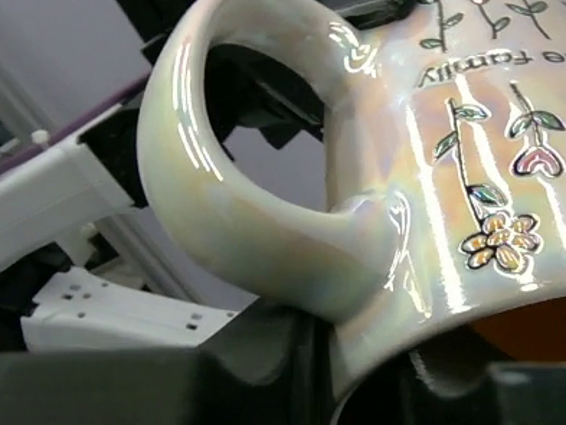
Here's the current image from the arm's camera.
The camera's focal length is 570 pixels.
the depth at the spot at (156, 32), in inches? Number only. 11.9
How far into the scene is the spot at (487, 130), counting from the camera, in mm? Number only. 92
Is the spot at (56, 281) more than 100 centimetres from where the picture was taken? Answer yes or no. No.
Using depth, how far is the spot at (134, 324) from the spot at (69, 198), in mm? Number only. 117
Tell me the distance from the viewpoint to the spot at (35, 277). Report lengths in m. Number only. 0.474
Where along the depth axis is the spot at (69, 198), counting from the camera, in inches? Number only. 15.4
